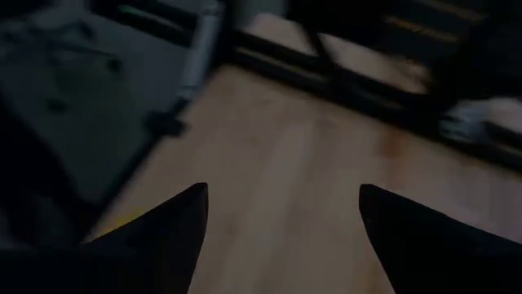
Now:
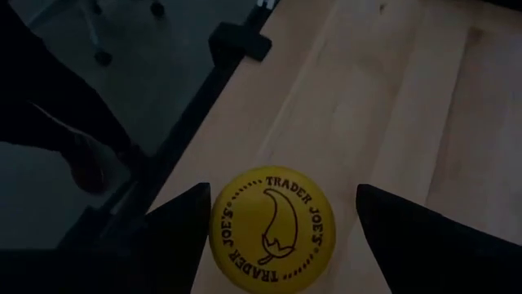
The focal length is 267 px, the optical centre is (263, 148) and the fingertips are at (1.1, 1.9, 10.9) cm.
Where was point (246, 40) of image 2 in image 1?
[168, 123]
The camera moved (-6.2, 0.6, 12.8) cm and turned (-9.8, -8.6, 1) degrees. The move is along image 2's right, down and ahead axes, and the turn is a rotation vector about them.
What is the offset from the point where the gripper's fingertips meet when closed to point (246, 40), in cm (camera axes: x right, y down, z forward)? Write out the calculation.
Same point in image 1: (168, 123)
Lens distortion: small
Corrected for the turn = (168, 123) rotated by (9.8, 8.6, -1) degrees = (208, 79)
Shift in y = 79 - 40 = 39 px
Pixels from centre = 79 - 148 = -69 px
Depth = (focal length * move down - pixels from centre * move ahead) / shift = (267 * 0.6 - (-69) * 12.8) / 39 = (160.2 - (-883.2)) / 39 = 1043.4 / 39 = 26.8 cm
Right of the camera = (x - centre x) * depth / focal length = (246 - 263) * 26.8 / 267 = -1.7 cm
Down from the camera = (y - centre y) * depth / focal length = (40 - 148) * 26.8 / 267 = -10.8 cm
Offset = (right, down, depth) - fingertips = (-1.7, -10.8, 26.8) - (1.1, 1.9, 10.9) = (-2.8, -12.7, 15.9) cm
If I closed now, would that point be between the fingertips? no
